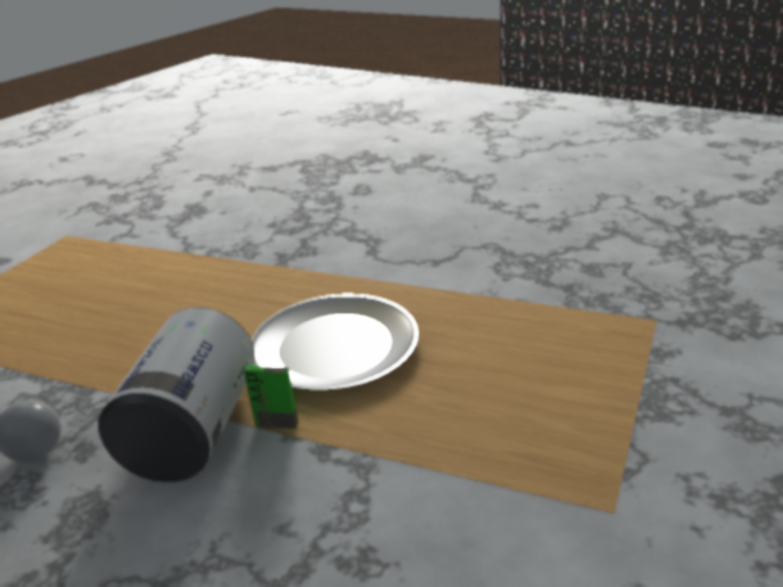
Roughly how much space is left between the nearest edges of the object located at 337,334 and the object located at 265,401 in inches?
1.1 in
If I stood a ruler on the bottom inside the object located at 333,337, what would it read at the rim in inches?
0.3 in
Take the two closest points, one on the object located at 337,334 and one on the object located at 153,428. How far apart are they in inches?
0.4 in
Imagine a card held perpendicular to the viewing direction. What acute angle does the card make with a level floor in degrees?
60°
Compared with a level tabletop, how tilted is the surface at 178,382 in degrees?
28°
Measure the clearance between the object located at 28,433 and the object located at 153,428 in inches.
1.9 in
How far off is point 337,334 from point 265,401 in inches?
4.9 in
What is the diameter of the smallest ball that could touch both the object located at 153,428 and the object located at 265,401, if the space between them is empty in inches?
0.3 in
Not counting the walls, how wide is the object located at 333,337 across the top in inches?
5.3 in
